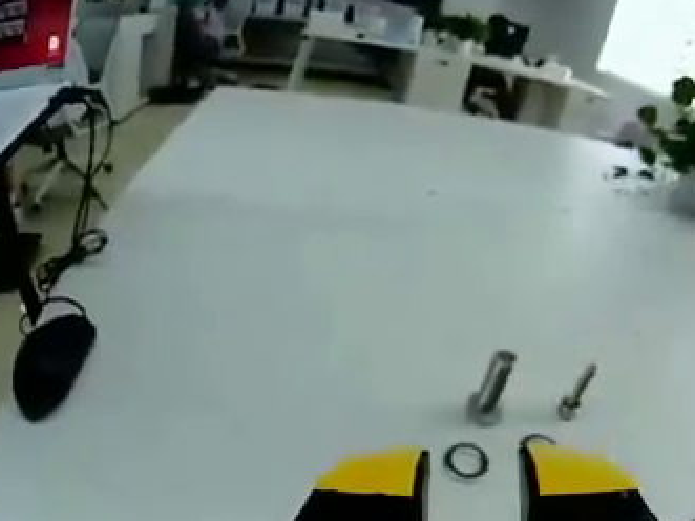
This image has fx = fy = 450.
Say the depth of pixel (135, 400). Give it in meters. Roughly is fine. 0.33
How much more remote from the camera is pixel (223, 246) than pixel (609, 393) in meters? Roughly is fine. 0.15
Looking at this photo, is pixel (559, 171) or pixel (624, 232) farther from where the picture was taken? pixel (559, 171)
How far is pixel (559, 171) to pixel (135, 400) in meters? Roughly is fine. 0.94
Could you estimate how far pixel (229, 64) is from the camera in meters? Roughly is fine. 3.95
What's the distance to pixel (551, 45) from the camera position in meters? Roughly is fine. 4.17
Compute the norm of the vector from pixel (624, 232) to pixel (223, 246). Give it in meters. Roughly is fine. 0.66
